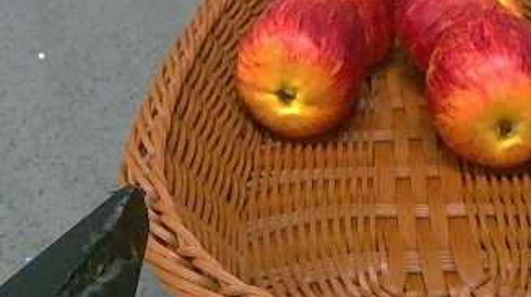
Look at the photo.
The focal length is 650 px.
### Along the gripper's forward direction, how far do the fingertips have left to the red apple located at [302, 51]?
(A) 32 centimetres
(B) 18 centimetres
B

### Compared with the jaws, is the red apple located at [302, 51] on the left or the right?
(A) left
(B) right
A

